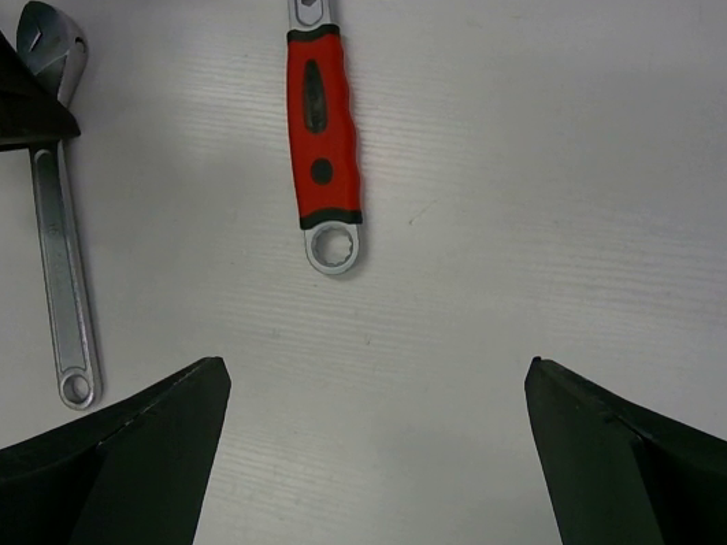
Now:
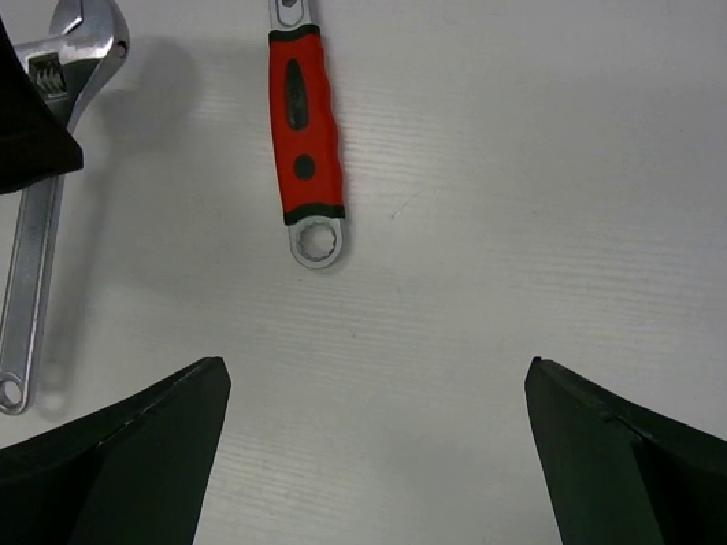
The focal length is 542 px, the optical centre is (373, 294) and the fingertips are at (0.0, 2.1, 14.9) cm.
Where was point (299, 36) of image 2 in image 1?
[318, 36]
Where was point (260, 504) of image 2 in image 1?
[271, 509]
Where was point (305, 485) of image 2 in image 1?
[316, 491]
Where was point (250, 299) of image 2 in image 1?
[265, 304]
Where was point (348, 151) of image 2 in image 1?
[366, 155]
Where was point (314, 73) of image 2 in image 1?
[333, 74]
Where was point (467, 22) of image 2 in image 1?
[491, 25]
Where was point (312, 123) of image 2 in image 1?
[330, 126]
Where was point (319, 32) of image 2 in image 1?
[339, 32]
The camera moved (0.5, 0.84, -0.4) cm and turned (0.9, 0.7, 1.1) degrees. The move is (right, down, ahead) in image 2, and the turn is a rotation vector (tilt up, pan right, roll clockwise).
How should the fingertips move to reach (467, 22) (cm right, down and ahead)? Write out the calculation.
Match in image 1: (491, 25)
Lens distortion: small
With the camera's turn undone = (491, 25) rotated by (-0.9, -0.7, -1.1) degrees = (478, 34)
Parallax in y = 34 - 22 = 12 px
Pixels from centre = 34 - 294 = -260 px
Depth = (focal length × move down - pixels from centre × move ahead) / parallax = (542 × 0.84 - (-260) × (-0.4)) / 12 = (455.28 - 104) / 12 = 351.28 / 12 = 29.3 cm
Right of the camera ≈ 5.1 cm
Down from the camera ≈ -14.9 cm
Offset = (right, down, depth) - fingertips = (5.1, -14.9, 29.3) - (0.0, 2.1, 14.9) = (5.1, -17.0, 14.4) cm
Between the fingers? no
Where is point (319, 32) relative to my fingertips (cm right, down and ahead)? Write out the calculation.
Match in image 1: (339, 32)
Lens distortion: small, but the parallax is too slight for a reliable depth
Depth ≈ 29.4 cm
Right of the camera ≈ -2.9 cm
Down from the camera ≈ -14.4 cm
Offset = (right, down, depth) - fingertips = (-2.9, -14.4, 29.4) - (0.0, 2.1, 14.9) = (-2.9, -16.5, 14.5) cm
Between the fingers? no
